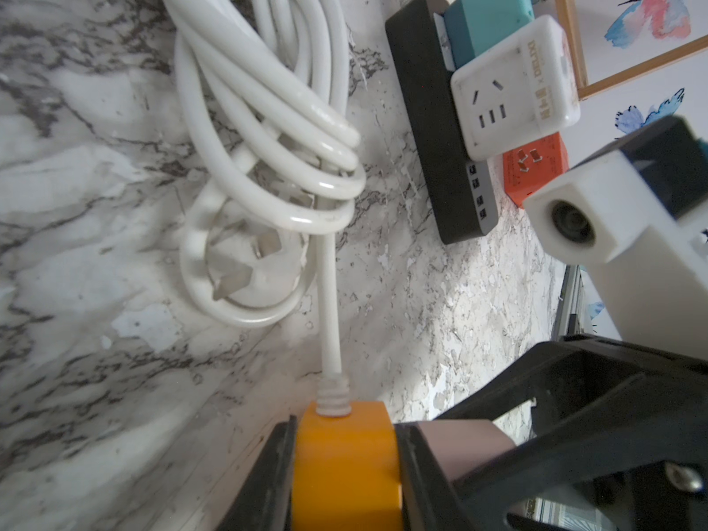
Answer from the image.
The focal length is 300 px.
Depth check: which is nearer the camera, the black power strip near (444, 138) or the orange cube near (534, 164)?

The black power strip

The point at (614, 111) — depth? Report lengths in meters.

Around 0.591 m

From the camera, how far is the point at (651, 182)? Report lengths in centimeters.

Around 9.0 cm

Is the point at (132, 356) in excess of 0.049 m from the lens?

Yes

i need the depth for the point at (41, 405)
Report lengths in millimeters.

Around 70 mm

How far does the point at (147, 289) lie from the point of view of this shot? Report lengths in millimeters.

Around 89 mm

